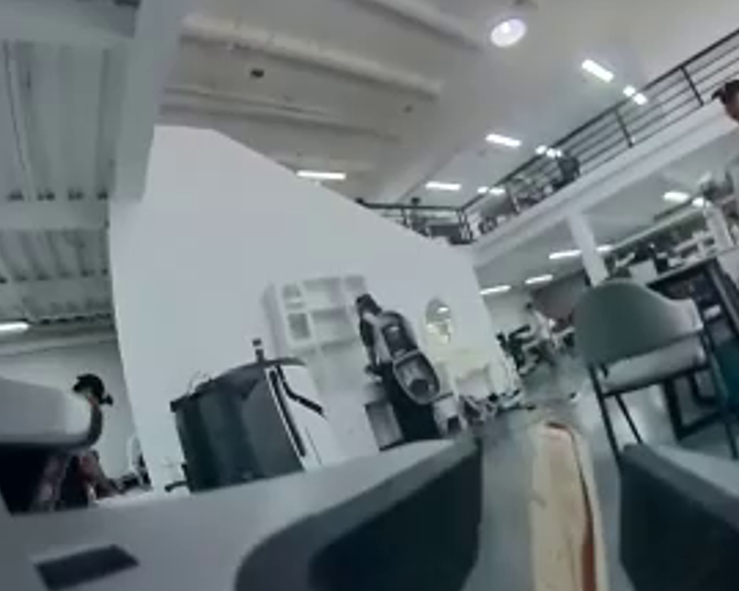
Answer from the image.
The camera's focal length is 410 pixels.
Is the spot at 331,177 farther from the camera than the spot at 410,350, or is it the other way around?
the spot at 331,177
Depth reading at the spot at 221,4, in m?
around 5.84 m
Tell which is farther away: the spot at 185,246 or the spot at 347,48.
the spot at 347,48
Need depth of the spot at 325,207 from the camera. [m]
around 4.99 m
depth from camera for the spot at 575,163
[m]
around 6.35 m
